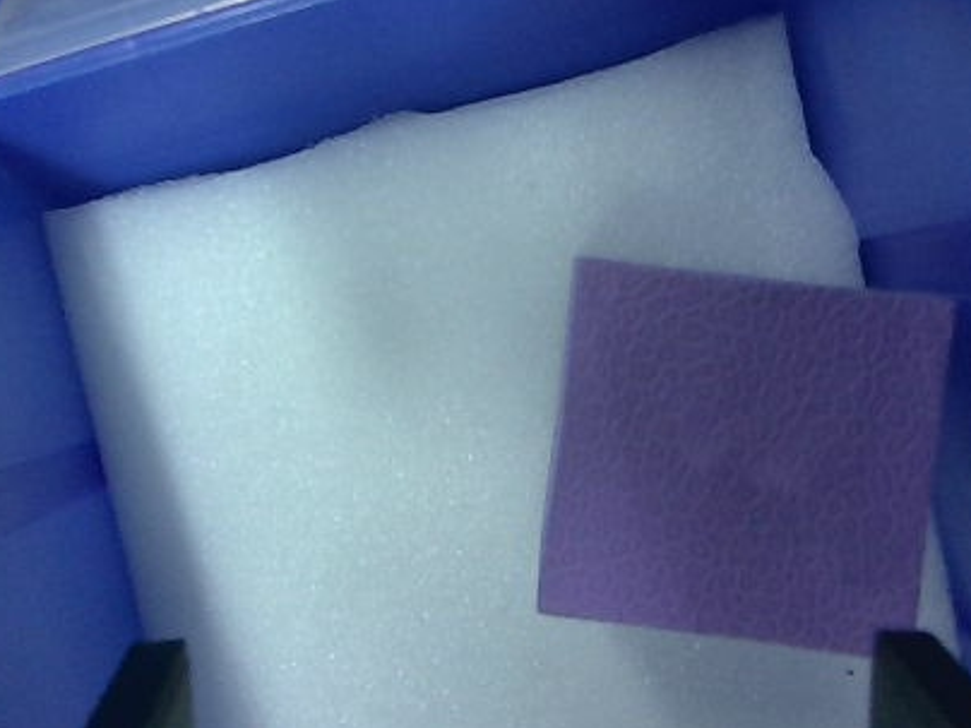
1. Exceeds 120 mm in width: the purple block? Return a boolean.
false
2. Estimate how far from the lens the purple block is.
180 mm
